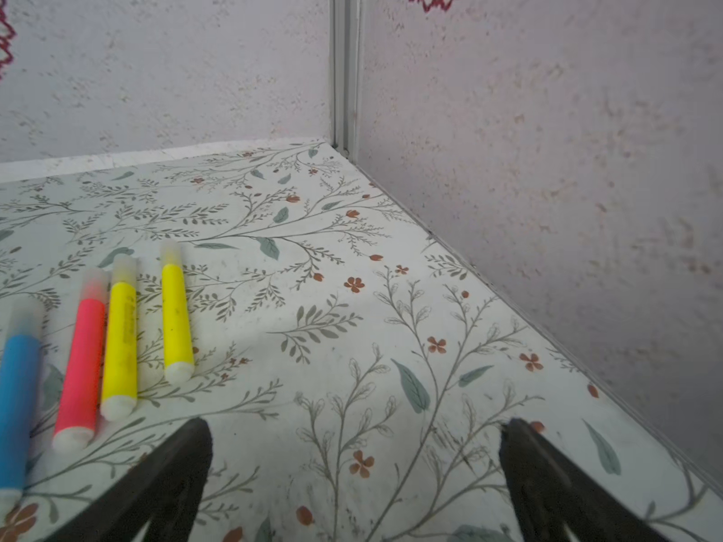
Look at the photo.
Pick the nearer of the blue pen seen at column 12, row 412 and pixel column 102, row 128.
The blue pen seen at column 12, row 412 is nearer.
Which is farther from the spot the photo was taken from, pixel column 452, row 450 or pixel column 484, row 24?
Farther: pixel column 484, row 24
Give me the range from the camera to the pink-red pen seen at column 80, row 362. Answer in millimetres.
Approximately 174 mm.
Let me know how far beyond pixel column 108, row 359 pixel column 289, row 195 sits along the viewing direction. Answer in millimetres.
My estimate is 177 mm.
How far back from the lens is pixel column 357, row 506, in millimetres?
About 143 mm.
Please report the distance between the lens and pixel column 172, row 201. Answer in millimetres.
The camera is 332 mm from pixel column 172, row 201.
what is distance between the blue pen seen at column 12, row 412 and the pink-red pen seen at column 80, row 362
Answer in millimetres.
Best guess: 31 mm.
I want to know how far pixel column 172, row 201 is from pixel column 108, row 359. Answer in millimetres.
Looks like 207 mm.
